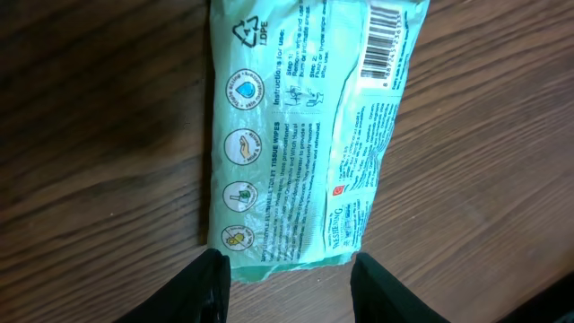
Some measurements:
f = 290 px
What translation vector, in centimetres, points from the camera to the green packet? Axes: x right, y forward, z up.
(0.8, 9.4, 3.5)
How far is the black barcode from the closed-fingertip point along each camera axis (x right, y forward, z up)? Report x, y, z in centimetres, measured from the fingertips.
(3.4, 0.2, 8.3)
